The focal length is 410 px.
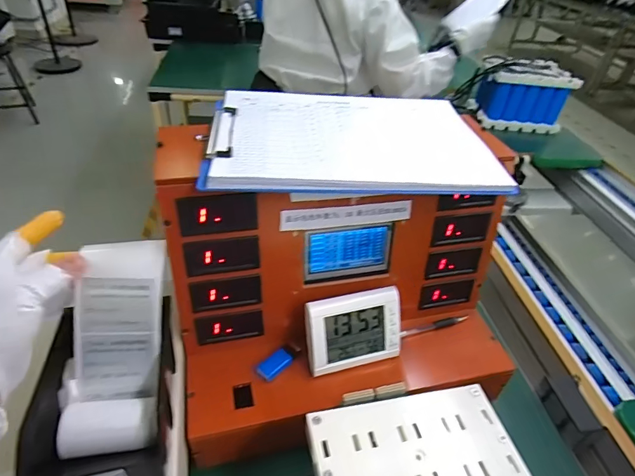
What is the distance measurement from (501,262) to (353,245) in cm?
40.4

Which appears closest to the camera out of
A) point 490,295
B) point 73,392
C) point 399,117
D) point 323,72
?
point 73,392

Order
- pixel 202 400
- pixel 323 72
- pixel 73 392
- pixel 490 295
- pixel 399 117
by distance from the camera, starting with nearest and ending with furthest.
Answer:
pixel 73 392
pixel 202 400
pixel 399 117
pixel 490 295
pixel 323 72

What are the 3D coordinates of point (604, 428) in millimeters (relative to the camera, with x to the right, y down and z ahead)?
(369, 245, 533)

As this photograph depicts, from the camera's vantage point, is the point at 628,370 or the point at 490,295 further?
the point at 628,370

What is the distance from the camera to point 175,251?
1.408 feet

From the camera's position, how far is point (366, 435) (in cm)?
36.6

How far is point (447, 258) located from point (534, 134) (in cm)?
96.7

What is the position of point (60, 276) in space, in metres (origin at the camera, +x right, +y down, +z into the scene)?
(-0.201, 0.030, 0.324)

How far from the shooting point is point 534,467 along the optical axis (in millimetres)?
530

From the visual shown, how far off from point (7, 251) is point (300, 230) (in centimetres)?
26.2

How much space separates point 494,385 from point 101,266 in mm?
493

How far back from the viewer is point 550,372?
2.059 feet

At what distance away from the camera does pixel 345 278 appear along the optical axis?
51.8 cm

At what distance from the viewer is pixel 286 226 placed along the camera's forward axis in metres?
0.446

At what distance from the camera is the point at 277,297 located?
19.41 inches

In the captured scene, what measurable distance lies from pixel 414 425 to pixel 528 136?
3.974 feet

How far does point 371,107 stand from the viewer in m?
0.538

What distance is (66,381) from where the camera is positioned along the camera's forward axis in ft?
1.222

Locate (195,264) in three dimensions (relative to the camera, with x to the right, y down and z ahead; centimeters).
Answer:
(-13.0, 2.9, 44.4)

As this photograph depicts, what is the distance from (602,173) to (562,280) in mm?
386

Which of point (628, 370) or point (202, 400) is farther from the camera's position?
point (628, 370)

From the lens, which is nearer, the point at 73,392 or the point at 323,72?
the point at 73,392
